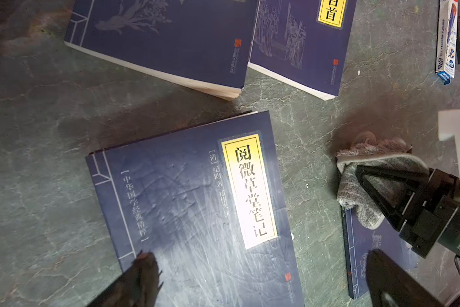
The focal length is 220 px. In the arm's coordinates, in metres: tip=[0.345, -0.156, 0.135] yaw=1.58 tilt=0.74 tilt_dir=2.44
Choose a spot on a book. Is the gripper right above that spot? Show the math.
Book: at (190, 197)
Where the gripper would land: (205, 214)
Offset right in the image ≈ -0.011 m
Offset up in the image ≈ 0.014 m
Image right, in the arm's axes = (cos(yaw), sin(yaw)) = (cos(1.58), sin(1.58)) = (-0.009, 1.000)
Image up, in the arm's axes = (-sin(yaw), cos(yaw)) = (-1.000, -0.009)
Move = offset right × image right + offset up × image up = -0.011 × (-0.009, 1.000) + 0.014 × (-1.000, -0.009) = (-0.014, -0.011) m
New position = tip + move = (0.345, -0.156) + (-0.014, -0.011) = (0.331, -0.167) m
Length of the move = √((-0.014)² + (-0.011)²) = 0.018 m
Lined up (within 0.02 m)? 0.018 < 0.02, so yes
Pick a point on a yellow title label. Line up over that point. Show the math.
Yellow title label: at (242, 149)
Where the gripper would land: (205, 214)
Offset right in the image ≈ 0.025 m
Offset up in the image ≈ 0.048 m
Image right, in the arm's axes = (cos(yaw), sin(yaw)) = (cos(1.58), sin(1.58)) = (-0.009, 1.000)
Image up, in the arm's axes = (-sin(yaw), cos(yaw)) = (-1.000, -0.009)
Move = offset right × image right + offset up × image up = 0.025 × (-0.009, 1.000) + 0.048 × (-1.000, -0.009) = (-0.048, 0.025) m
New position = tip + move = (0.345, -0.156) + (-0.048, 0.025) = (0.297, -0.131) m
Length of the move = √((-0.048)² + 0.025²) = 0.054 m
Lined up before moving (within 0.02 m)? 0.054 ≥ 0.02, so no
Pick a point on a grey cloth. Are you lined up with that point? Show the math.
Grey cloth: at (386, 155)
Where the gripper would land: (205, 214)
Offset right in the image ≈ 0.207 m
Offset up in the image ≈ 0.042 m
Image right, in the arm's axes = (cos(yaw), sin(yaw)) = (cos(1.58), sin(1.58)) = (-0.009, 1.000)
Image up, in the arm's axes = (-sin(yaw), cos(yaw)) = (-1.000, -0.009)
Move = offset right × image right + offset up × image up = 0.207 × (-0.009, 1.000) + 0.042 × (-1.000, -0.009) = (-0.044, 0.207) m
New position = tip + move = (0.345, -0.156) + (-0.044, 0.207) = (0.301, 0.051) m
Length of the move = √((-0.044)² + 0.207²) = 0.212 m
Lined up (within 0.02 m)? 0.212 ≥ 0.02, so no
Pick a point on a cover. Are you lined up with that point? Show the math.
Cover: at (165, 8)
Where the gripper would land: (205, 214)
Offset right in the image ≈ -0.031 m
Offset up in the image ≈ 0.157 m
Image right, in the arm's axes = (cos(yaw), sin(yaw)) = (cos(1.58), sin(1.58)) = (-0.009, 1.000)
Image up, in the arm's axes = (-sin(yaw), cos(yaw)) = (-1.000, -0.009)
Move = offset right × image right + offset up × image up = -0.031 × (-0.009, 1.000) + 0.157 × (-1.000, -0.009) = (-0.157, -0.032) m
New position = tip + move = (0.345, -0.156) + (-0.157, -0.032) = (0.188, -0.188) m
Length of the move = √((-0.157)² + (-0.032)²) = 0.160 m
Lined up (within 0.02 m)? 0.160 ≥ 0.02, so no
